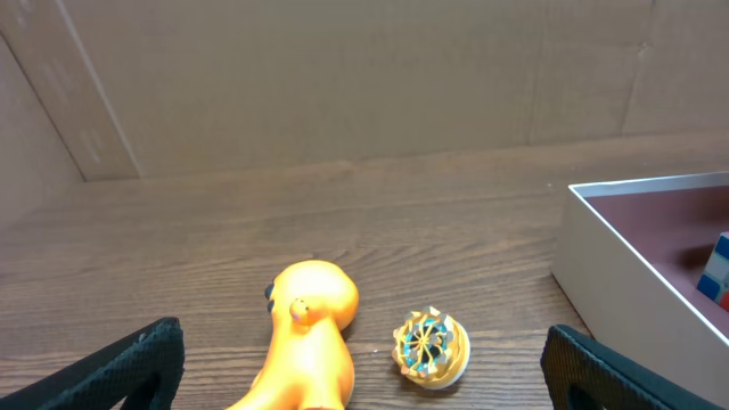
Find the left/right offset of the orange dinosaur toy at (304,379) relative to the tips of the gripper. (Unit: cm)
3.3 centimetres left.
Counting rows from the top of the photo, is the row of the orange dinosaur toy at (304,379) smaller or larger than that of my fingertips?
Larger.
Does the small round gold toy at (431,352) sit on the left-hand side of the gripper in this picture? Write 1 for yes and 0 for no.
0
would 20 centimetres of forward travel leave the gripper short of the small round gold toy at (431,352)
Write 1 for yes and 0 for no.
0
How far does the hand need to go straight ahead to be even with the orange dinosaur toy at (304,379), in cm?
6.9 centimetres.
